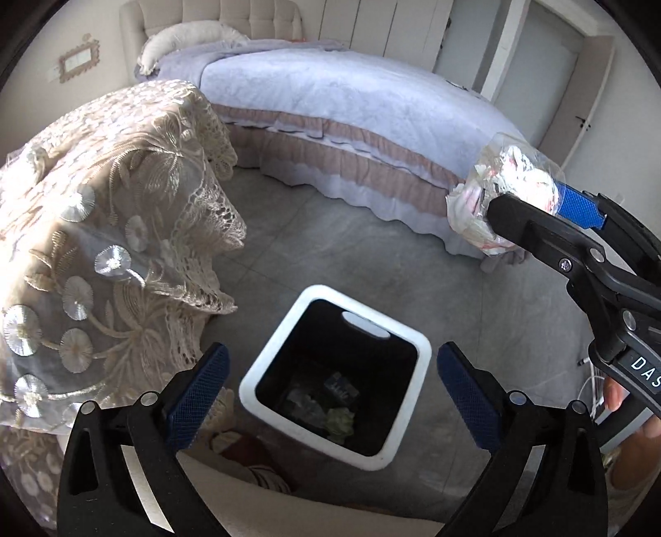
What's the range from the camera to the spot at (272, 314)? Around 25.7 inches.
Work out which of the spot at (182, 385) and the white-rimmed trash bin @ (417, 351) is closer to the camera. The spot at (182, 385), it seems.
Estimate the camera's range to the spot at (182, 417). Looks like 2.5 inches.
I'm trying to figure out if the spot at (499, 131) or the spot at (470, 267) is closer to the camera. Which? The spot at (499, 131) is nearer the lens.
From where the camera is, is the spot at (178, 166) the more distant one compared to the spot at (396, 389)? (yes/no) no
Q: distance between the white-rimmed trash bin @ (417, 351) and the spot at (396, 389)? I'd say 2.7 inches.
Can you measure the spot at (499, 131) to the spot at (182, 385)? Just about 36.1 inches.
